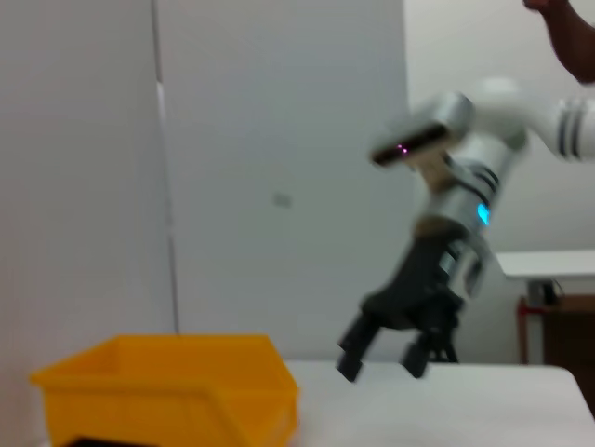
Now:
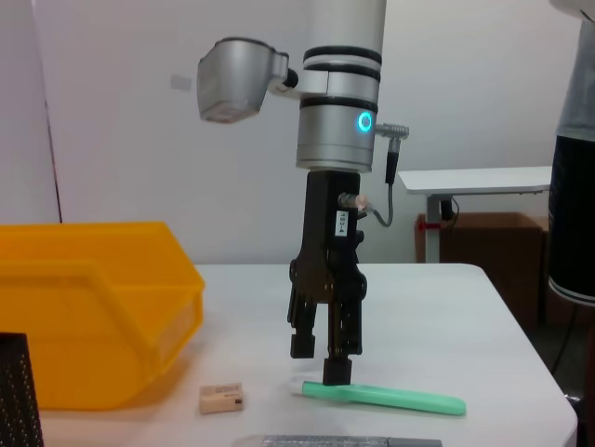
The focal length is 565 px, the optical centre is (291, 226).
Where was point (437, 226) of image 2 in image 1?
[539, 311]
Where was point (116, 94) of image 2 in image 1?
[225, 209]
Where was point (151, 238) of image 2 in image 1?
[253, 349]
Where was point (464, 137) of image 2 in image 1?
[565, 217]
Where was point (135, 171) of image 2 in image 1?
[239, 275]
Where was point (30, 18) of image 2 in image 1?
[156, 148]
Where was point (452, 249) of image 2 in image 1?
[558, 336]
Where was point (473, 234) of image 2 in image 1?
[581, 319]
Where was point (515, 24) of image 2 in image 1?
out of view
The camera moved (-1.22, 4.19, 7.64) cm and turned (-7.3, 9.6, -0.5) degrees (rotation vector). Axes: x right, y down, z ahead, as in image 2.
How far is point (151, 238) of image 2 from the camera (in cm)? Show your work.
Same point in image 1: (253, 349)
Lens distortion: small
Corrected for the turn = (253, 349) rotated by (7.3, -9.6, 0.5) degrees = (157, 277)
Parallax in y = 277 - 238 = 39 px
Pixels from centre = 277 - 226 = 51 px
Depth = (focal length · move down - pixels from centre · move ahead) / parallax = (565 · 4.19 - 51 · 7.64) / 39 = (2367.35 - 389.64) / 39 = 1977.71 / 39 = 50.7 cm
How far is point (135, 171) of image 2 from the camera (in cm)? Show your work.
Same point in image 1: (239, 275)
Lens distortion: small
Corrected for the turn = (239, 275) rotated by (7.3, -9.6, 0.5) degrees = (141, 202)
Parallax in y = 202 - 171 = 31 px
Pixels from centre = 202 - 226 = -24 px
Depth = (focal length · move down - pixels from centre · move ahead) / parallax = (565 · 4.19 - (-24) · 7.64) / 31 = (2367.35 - (-183.36)) / 31 = 2550.71 / 31 = 82.3 cm
